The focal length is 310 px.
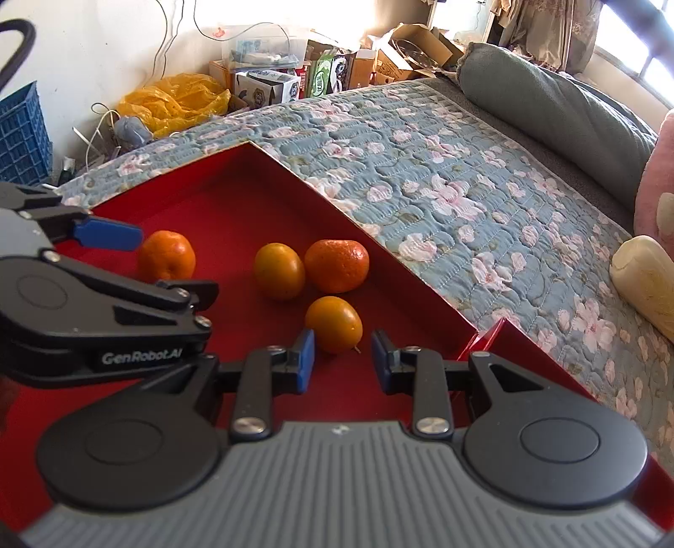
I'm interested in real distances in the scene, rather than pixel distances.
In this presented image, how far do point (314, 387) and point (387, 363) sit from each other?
3.27 inches

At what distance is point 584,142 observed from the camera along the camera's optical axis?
0.429 metres

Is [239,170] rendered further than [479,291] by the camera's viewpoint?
Yes

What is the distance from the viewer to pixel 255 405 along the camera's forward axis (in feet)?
0.208

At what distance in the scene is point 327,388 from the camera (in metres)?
0.170

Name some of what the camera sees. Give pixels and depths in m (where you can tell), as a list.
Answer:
- small yellow-orange fruit [334,323]: 0.171 m
- cream roll [645,274]
- grey pillow [548,97]: 0.442 m
- pink cushion [657,190]
- blue crate [21,135]
- box floor [232,202]: 0.247 m

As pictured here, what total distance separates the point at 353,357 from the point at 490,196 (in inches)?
10.16

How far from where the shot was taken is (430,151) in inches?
14.50

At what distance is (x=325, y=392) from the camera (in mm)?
168

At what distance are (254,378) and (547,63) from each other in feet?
7.345

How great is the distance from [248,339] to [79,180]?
0.270 metres

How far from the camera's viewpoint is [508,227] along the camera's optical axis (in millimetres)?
301

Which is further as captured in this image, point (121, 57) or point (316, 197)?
point (121, 57)

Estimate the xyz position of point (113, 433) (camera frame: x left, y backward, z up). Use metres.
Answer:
(0.047, -0.044, -0.036)

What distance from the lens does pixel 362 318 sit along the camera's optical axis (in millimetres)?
201

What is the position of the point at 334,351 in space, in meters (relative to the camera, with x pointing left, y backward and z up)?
(0.004, -0.176, -0.053)

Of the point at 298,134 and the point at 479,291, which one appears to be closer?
the point at 479,291

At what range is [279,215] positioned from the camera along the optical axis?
0.804 feet
